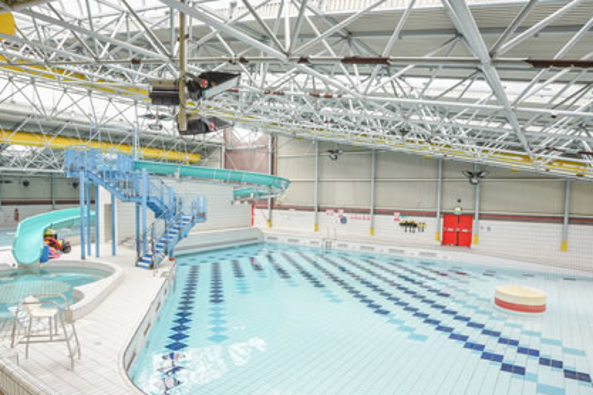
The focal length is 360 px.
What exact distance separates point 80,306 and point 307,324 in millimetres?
4195

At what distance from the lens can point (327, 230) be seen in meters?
19.8

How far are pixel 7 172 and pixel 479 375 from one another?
85.8 feet

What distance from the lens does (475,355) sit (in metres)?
6.15

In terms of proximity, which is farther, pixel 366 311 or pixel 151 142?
pixel 151 142

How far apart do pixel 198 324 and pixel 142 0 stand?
19.7 feet

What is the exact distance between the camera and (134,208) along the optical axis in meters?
14.2

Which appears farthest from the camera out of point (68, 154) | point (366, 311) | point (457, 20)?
point (68, 154)

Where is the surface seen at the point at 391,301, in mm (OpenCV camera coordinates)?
(2378, 2686, 9159)

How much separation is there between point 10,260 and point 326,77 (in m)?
10.2

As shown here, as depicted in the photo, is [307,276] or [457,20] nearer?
[457,20]

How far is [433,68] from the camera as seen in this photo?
6.98 meters

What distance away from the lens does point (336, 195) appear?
1986 centimetres

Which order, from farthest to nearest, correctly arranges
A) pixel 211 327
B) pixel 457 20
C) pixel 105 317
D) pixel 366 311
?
pixel 366 311 > pixel 211 327 > pixel 105 317 > pixel 457 20

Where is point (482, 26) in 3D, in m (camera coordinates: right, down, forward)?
(2.40, -2.22, 4.97)

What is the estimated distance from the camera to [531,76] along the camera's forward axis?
6615mm

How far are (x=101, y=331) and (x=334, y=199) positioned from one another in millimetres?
15746

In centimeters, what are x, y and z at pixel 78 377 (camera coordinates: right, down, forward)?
(-229, 189, 351)

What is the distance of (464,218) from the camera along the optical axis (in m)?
16.9

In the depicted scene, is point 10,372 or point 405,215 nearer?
point 10,372

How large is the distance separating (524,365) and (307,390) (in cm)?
368

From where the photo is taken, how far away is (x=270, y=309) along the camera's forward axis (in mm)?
8051

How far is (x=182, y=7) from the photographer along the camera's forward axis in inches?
133
